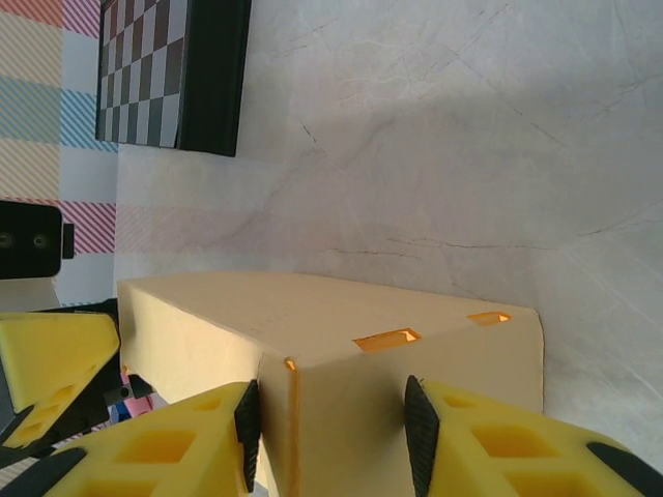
To aim directly at the paper box at pixel (333, 347), the end effector must shift, in its own camera frame, up.
